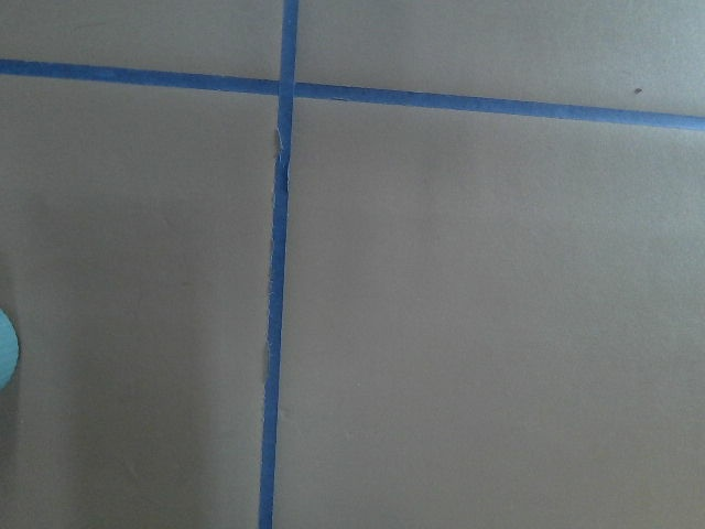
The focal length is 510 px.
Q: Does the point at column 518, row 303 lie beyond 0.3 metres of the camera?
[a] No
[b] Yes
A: [b] Yes
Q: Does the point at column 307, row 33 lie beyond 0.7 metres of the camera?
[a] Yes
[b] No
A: [b] No
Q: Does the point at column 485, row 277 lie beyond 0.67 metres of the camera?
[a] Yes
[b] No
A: [b] No
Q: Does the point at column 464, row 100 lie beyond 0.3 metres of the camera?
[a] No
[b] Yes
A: [b] Yes
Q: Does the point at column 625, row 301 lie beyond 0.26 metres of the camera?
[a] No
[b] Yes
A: [b] Yes
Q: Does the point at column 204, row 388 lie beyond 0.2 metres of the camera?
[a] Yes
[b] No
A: [a] Yes
